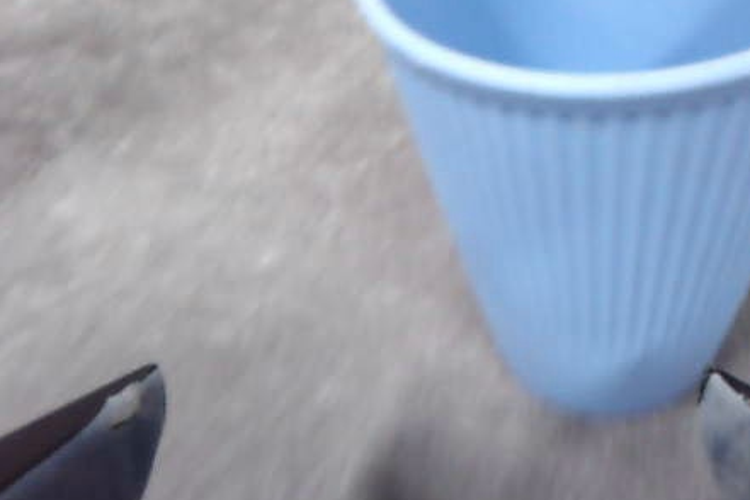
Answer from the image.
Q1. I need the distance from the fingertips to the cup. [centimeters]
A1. Close to 5.8 cm.

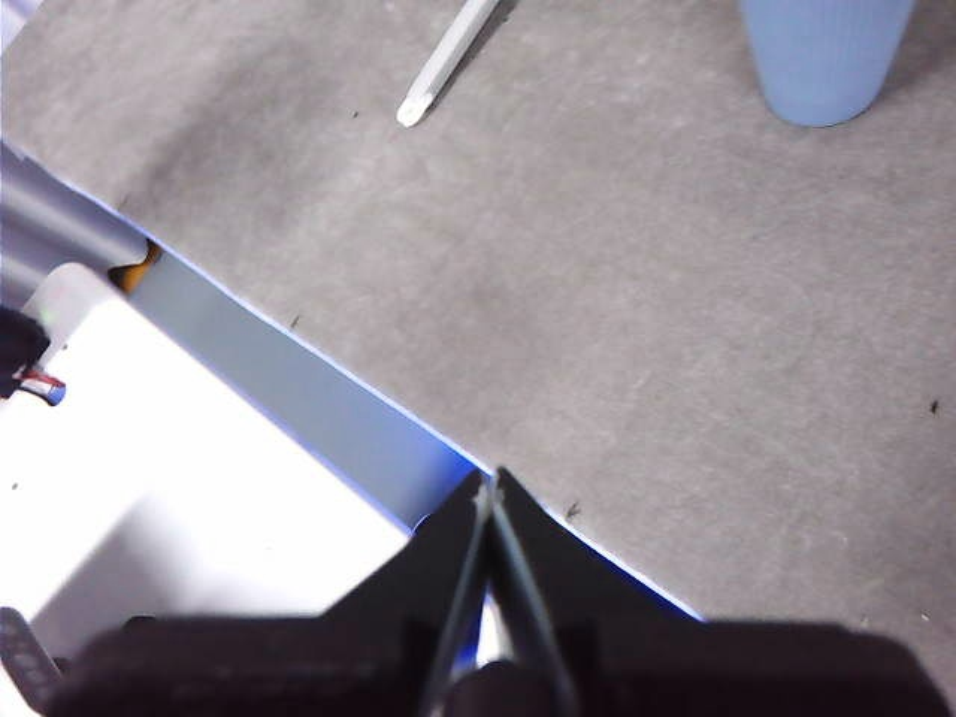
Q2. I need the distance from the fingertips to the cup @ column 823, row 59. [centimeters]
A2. Close to 26.5 cm.

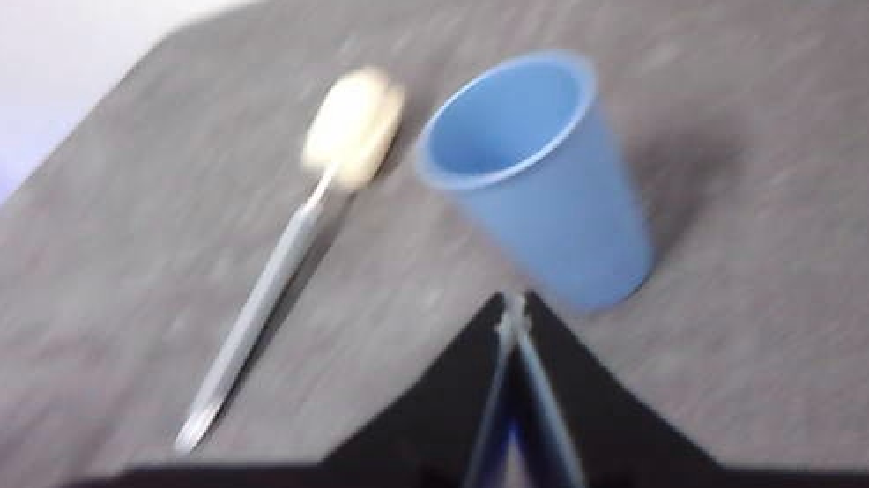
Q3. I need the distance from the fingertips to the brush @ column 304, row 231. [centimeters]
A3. Close to 43.4 cm.

